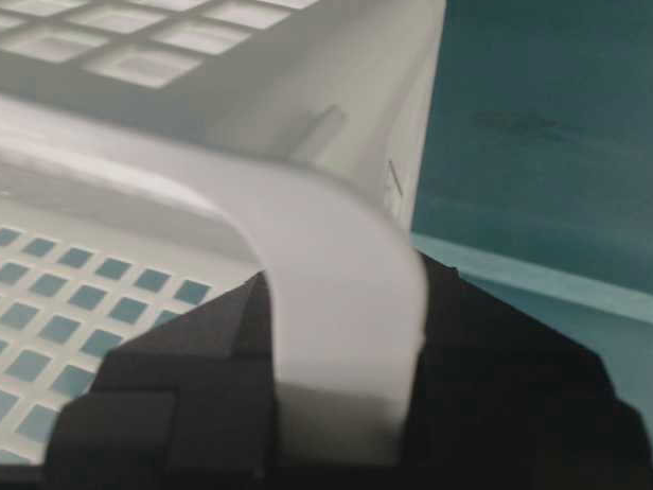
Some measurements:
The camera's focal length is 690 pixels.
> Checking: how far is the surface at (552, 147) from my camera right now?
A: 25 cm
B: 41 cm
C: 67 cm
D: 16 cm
A
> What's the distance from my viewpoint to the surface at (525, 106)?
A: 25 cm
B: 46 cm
A
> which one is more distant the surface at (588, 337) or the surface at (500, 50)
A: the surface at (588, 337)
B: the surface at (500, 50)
A
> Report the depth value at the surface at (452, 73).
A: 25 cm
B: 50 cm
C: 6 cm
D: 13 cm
A
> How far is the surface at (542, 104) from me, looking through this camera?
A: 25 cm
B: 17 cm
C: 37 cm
A
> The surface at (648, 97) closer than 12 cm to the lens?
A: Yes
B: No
B
